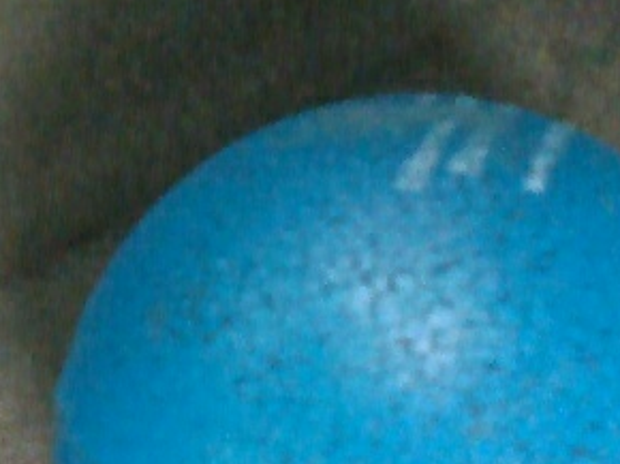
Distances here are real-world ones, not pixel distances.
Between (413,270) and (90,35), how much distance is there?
0.222 ft

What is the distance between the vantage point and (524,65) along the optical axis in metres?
0.143

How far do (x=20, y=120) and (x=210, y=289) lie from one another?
5.9 centimetres

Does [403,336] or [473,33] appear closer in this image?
[403,336]

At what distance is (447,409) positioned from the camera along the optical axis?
8.3 centimetres

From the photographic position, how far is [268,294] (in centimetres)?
8.8

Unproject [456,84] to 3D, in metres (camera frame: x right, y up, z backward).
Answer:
(0.016, 0.016, -0.143)

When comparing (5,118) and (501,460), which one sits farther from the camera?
(5,118)

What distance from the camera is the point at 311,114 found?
0.105 meters

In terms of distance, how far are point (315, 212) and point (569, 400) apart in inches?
0.84

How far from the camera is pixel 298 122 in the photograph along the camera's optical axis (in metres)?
0.104

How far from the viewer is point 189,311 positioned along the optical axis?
91mm

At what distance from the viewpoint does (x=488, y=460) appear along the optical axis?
82 mm

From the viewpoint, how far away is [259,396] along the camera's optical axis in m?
0.086

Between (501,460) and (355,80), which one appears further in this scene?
(355,80)

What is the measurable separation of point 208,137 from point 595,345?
0.066m

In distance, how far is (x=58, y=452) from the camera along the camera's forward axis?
3.96 inches

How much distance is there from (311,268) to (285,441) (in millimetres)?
12

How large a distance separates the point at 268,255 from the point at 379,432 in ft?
0.049

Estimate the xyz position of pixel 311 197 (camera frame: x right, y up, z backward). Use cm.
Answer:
(0.0, 0.2, -9.2)

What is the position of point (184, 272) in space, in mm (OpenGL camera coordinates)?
(-9, -3, -93)
